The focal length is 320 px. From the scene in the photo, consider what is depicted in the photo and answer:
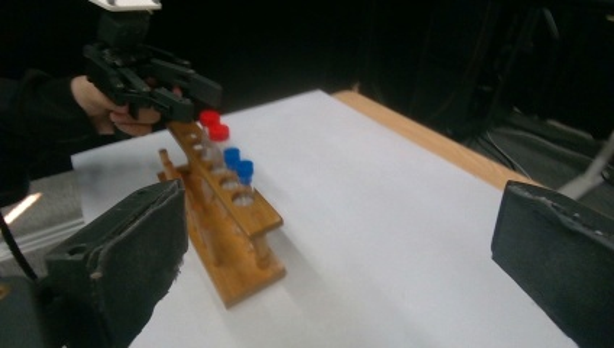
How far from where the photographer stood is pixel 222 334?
28.5cm

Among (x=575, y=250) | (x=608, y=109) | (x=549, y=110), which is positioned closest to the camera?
(x=575, y=250)

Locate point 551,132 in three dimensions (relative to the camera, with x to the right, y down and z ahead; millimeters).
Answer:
(1456, -243, 1857)

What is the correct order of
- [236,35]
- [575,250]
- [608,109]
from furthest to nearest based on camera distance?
[608,109] → [236,35] → [575,250]

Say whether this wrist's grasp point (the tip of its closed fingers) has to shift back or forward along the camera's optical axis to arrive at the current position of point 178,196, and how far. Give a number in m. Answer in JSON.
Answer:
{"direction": "back", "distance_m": 0.035}

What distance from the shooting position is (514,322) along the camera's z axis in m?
0.295

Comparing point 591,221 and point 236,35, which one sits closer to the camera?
point 591,221

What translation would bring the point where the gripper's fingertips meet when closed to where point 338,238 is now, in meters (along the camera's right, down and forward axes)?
(0.029, 0.071, 0.266)

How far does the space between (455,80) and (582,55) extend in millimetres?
831

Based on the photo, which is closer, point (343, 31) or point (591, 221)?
point (591, 221)

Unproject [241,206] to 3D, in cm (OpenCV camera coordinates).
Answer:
(-6.1, 3.1, 29.6)

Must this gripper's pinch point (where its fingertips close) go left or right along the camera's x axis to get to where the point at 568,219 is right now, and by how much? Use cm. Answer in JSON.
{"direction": "right", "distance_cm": 4.6}

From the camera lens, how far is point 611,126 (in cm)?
170.8

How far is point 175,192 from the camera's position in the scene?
0.077 meters

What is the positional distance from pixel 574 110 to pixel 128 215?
237.3 centimetres

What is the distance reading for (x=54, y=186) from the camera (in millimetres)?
1459

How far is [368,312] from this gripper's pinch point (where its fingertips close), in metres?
0.235

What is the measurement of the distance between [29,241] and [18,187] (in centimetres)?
108.4

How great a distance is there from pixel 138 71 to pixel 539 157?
6.329 ft

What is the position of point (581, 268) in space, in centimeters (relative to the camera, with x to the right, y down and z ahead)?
(5.5, 1.9, 6.3)

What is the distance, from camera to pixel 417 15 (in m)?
1.447

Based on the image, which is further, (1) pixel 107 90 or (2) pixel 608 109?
(2) pixel 608 109

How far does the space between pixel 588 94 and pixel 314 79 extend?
1513 millimetres

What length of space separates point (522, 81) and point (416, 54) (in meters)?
0.698

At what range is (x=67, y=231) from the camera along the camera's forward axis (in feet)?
4.079

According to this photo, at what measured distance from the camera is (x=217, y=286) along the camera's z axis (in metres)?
0.308

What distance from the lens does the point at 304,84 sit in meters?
1.600
